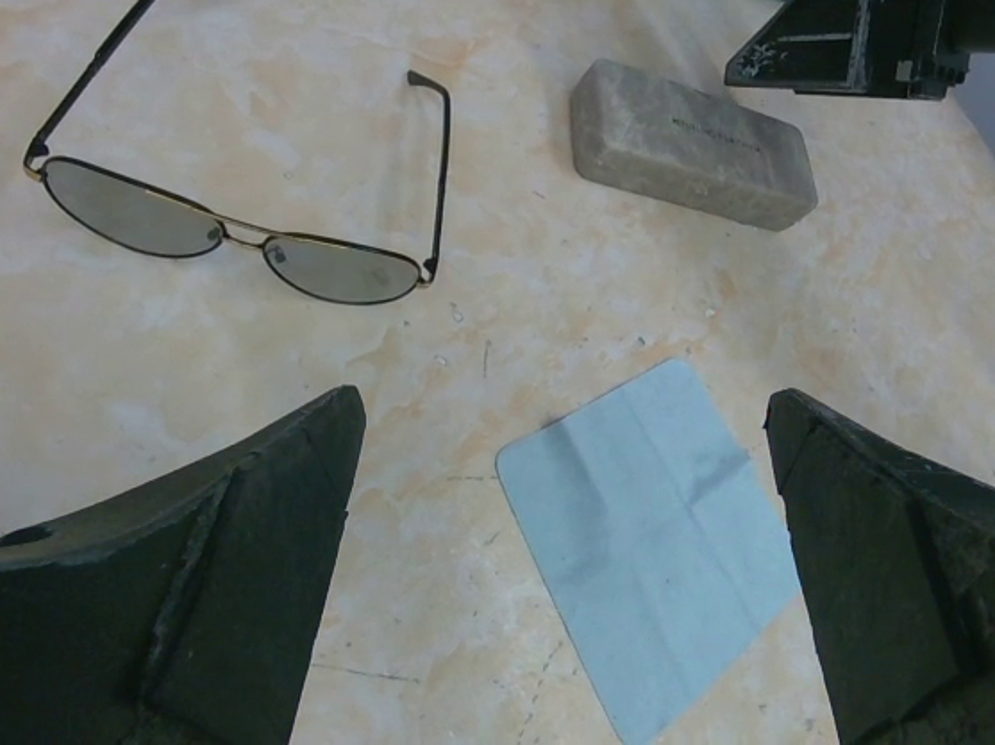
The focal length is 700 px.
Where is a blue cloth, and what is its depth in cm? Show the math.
Pixel: (656, 540)
Edges: (588, 406), (721, 672)
Size in pixels = sqrt((721 - 588)**2 + (672 - 406)**2) = 297 px
True size ~ 13.4 cm
Distance = focal length * true size / size in pixels = 700 * 13.4 / 297 = 31.6 cm
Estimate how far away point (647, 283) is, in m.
0.39
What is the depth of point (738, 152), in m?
0.42
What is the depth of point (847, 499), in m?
0.11
